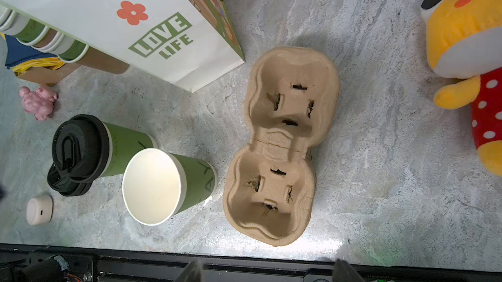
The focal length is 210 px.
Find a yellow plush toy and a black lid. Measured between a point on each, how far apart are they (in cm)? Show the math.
Yellow plush toy: pixel (492, 21), depth ~ 19.2 cm
Black lid: pixel (67, 187), depth ~ 40.9 cm
Difference in the image plane ~ 61.8 cm
Depth difference = 40.9 - 19.2 = 21.7 cm
Straight-line distance = sqrt(difference in the image plane**2 + depth difference**2) = sqrt(61.8**2 + 21.7**2) = 65.5 cm
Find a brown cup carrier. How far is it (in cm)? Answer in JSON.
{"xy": [292, 94], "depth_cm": 28.1}
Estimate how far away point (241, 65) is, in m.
0.347
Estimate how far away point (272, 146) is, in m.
0.245
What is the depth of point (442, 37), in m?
0.223
